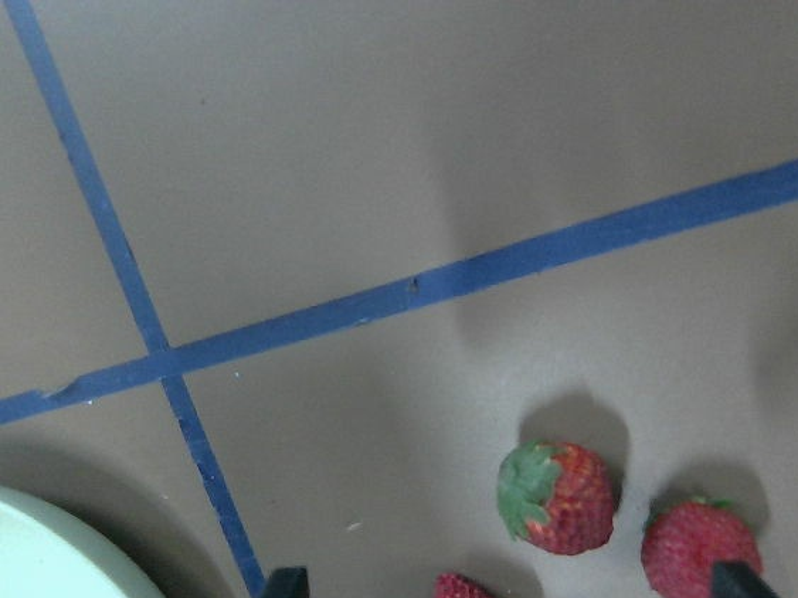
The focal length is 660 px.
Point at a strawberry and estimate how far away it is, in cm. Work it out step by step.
Pixel: (556, 502)
Edge pixels: (498, 498), (613, 498)
Apparent span = 613 - 498 = 115 px
Physical span ~ 3.3 cm
Depth = focal length * physical span / apparent span = 660 * 3.3 / 115 = 18.9 cm
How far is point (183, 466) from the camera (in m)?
0.244
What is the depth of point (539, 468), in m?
0.187
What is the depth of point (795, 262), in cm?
16.9
